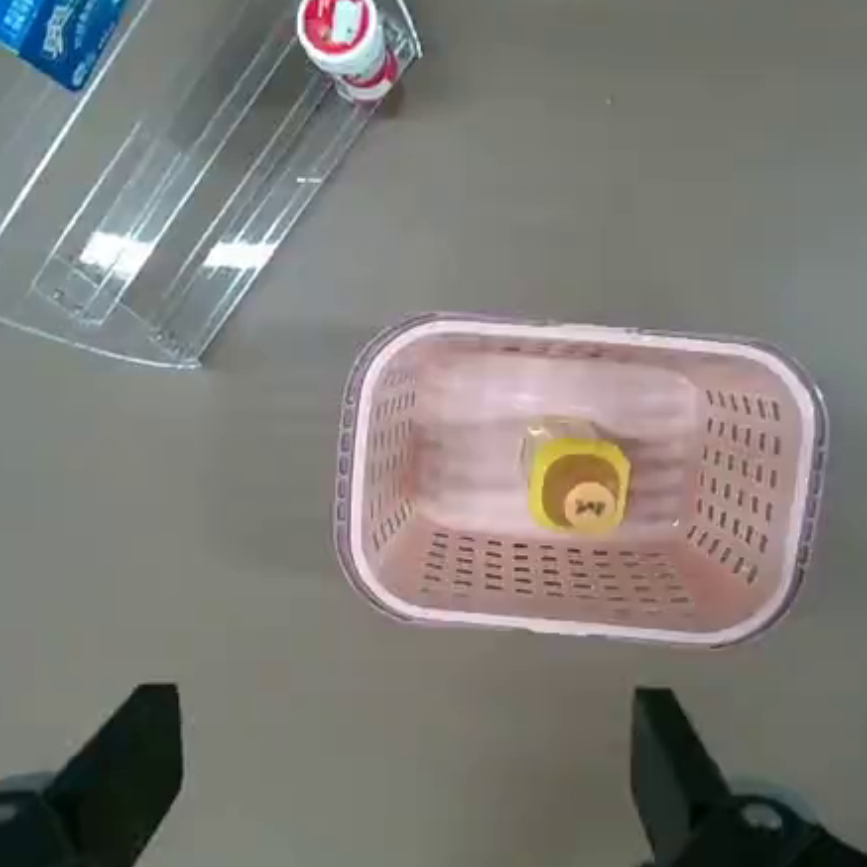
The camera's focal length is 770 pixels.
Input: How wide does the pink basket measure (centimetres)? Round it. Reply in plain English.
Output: The breadth of the pink basket is about 20 centimeters.
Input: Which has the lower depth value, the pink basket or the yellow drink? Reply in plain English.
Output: Comparing the pink basket with the yellow drink, the nearer to the camera is the yellow drink.
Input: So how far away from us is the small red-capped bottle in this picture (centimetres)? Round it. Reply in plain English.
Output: Seen from the camera, the small red-capped bottle lies at a depth of 50 centimeters.
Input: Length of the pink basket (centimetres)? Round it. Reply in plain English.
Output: The estimated length of the pink basket is 30 centimeters.
